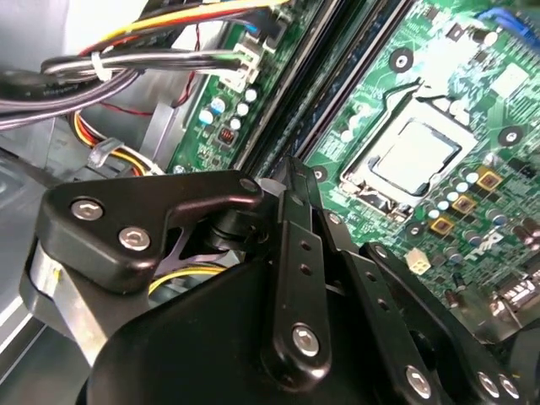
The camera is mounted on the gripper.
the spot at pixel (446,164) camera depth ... 7.3 in
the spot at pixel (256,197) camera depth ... 4.6 in
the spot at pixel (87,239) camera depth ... 2.7 in
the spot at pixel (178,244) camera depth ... 4.0 in
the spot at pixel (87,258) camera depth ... 2.7 in
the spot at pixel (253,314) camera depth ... 2.9 in
